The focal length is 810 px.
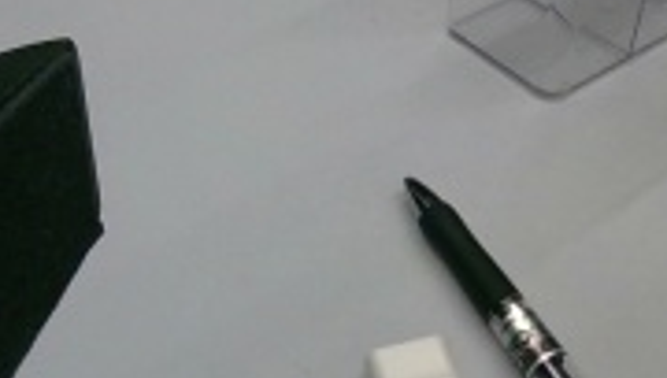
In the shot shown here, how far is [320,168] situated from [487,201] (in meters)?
0.055

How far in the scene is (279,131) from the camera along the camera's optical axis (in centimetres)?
27.9

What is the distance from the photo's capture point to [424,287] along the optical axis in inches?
9.06

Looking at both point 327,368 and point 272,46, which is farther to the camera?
point 272,46

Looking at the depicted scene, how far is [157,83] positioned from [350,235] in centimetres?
10.4

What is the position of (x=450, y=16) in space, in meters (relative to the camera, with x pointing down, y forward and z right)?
(-0.067, 0.308, 0.046)

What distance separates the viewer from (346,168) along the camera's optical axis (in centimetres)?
26.5

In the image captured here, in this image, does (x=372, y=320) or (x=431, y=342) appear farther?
(x=372, y=320)

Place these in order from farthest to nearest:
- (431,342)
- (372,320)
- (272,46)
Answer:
(272,46) → (372,320) → (431,342)

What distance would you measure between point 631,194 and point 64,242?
203 millimetres

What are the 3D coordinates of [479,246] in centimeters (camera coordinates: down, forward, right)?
(1.6, 22.7, 4.2)

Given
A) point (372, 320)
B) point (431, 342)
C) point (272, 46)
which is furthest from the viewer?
point (272, 46)

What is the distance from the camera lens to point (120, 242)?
247mm

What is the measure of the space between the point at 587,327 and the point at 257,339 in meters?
0.089

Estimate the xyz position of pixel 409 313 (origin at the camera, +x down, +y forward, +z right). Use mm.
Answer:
(34, 224, 21)

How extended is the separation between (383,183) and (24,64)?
18.1cm

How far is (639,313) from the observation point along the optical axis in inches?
8.63

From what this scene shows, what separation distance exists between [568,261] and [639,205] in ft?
0.110

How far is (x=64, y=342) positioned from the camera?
0.223 meters

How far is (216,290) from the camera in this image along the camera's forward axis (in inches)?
9.15

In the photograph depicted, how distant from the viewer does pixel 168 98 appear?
0.963 ft

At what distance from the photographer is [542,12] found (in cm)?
26.2
